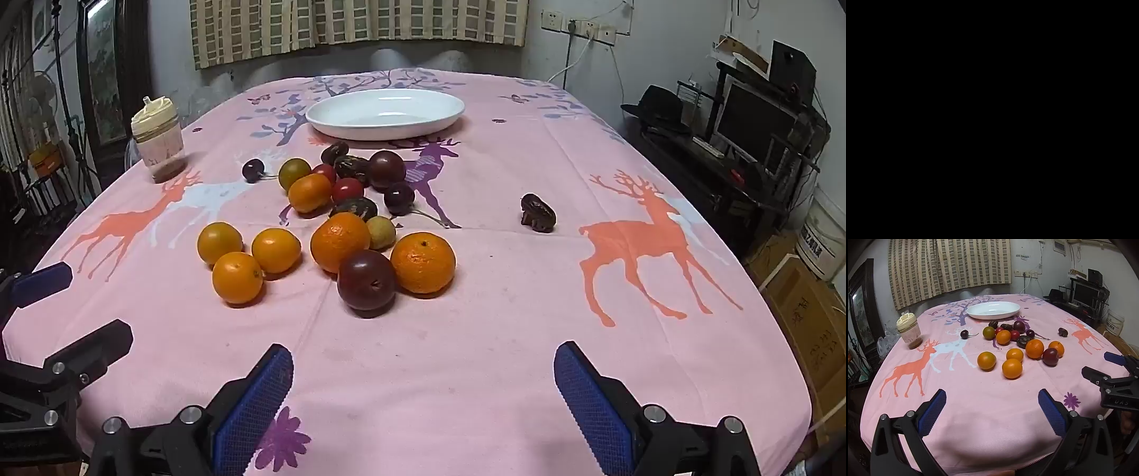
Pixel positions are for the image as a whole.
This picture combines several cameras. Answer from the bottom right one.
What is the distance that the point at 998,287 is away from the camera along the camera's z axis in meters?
1.143

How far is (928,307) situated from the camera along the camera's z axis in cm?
107.5

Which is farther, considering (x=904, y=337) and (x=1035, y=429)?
(x=904, y=337)

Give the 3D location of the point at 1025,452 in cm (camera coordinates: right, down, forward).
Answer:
(4.4, 12.2, 10.3)

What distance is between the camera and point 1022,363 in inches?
9.51

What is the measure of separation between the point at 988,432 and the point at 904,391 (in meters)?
0.212

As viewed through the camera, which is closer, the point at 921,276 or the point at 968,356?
the point at 968,356

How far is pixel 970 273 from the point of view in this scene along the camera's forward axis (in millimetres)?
895

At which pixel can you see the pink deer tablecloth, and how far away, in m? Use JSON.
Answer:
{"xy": [975, 403], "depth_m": 0.176}

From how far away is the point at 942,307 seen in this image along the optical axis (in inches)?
27.57

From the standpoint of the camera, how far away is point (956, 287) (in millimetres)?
934

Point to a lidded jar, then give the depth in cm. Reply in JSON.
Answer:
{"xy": [909, 333], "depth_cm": 29.5}

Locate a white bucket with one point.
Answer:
[1114, 323]

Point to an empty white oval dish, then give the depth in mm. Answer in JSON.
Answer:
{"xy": [993, 310], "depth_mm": 535}

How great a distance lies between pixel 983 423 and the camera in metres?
0.145

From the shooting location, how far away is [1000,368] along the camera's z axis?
0.778ft

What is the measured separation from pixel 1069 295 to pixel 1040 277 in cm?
54.8

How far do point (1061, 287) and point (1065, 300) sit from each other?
0.326 metres

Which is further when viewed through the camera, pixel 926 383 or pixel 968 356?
pixel 968 356

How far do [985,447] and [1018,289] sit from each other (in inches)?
59.45

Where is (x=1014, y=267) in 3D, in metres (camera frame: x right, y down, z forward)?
(0.274, -1.106, 1.005)
